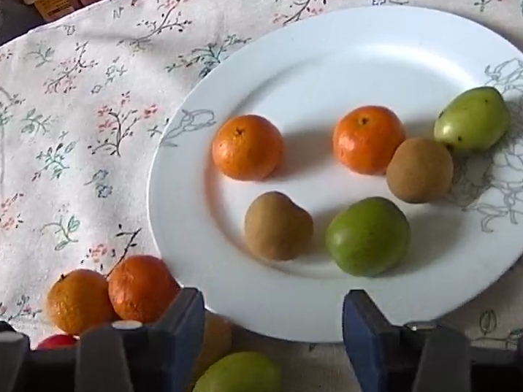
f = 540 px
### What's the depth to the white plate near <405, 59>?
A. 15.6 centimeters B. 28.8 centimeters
B

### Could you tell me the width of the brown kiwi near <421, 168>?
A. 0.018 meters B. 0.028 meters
B

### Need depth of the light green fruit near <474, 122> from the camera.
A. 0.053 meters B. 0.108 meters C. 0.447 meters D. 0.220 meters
D

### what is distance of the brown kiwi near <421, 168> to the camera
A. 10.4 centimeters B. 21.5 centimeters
B

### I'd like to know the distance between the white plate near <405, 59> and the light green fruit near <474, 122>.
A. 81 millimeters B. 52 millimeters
A

